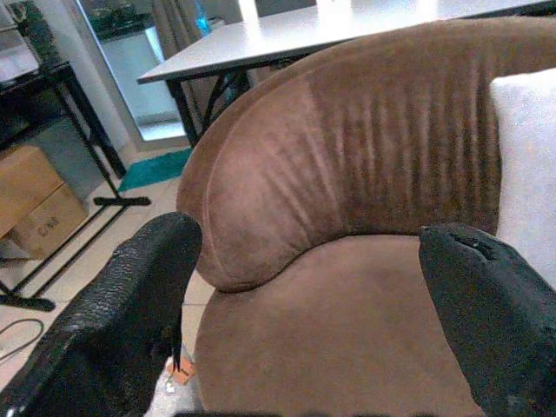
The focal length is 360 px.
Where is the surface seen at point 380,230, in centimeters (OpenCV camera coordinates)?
(19.3, 4.5, 71.7)

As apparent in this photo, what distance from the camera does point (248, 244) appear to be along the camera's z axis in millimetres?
630

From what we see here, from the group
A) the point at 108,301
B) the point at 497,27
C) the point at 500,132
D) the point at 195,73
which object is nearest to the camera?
the point at 108,301

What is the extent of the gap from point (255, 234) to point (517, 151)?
409mm

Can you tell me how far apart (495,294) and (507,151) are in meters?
0.46

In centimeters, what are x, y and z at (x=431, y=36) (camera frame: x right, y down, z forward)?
(25.1, -29.7, 60.8)

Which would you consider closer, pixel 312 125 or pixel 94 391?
pixel 94 391

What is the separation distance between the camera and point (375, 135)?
25.07 inches

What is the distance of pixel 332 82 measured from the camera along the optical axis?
64.6cm

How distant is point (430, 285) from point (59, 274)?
1621mm

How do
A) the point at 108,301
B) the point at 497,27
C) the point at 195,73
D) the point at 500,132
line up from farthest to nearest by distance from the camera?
the point at 195,73, the point at 497,27, the point at 500,132, the point at 108,301

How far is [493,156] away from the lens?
577 millimetres

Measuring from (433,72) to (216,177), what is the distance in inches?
15.96

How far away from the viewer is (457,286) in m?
0.08

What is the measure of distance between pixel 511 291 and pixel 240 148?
57.8cm

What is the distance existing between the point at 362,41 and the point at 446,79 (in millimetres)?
172

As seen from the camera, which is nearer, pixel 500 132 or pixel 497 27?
pixel 500 132

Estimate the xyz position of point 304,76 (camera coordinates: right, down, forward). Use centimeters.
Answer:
(3.5, -24.6, 66.0)

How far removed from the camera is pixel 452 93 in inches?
23.05

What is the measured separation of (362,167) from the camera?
65.8 centimetres

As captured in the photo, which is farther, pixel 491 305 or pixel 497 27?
pixel 497 27

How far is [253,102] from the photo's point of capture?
0.65m

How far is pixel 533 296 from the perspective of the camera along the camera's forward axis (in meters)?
0.07
